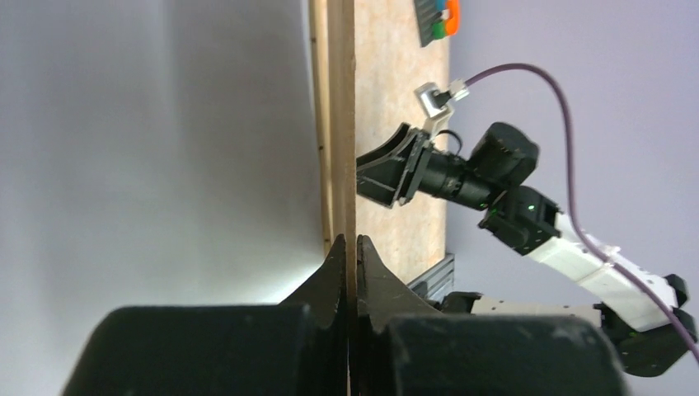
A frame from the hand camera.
Input: What is the distance between the camera and the point at 306,108?
Output: Estimated at 45.1 cm.
Input: If you measured straight from the point at 612,254 to the point at 127,271 with a ruler, what would you get?
Output: About 54.5 cm, straight-line.
Input: From the camera's point of view, is the point at 156,143 more than 50 cm away?
Output: no
Input: What's the distance from my viewpoint to the point at 448,303?
Output: The depth is 65.0 cm.
Input: closer one? the point at 127,271 / the point at 612,254
Output: That's the point at 127,271.
Input: what is the distance from camera to the point at 208,291 minus the distance to the point at 35,115
Output: By about 11.7 cm.
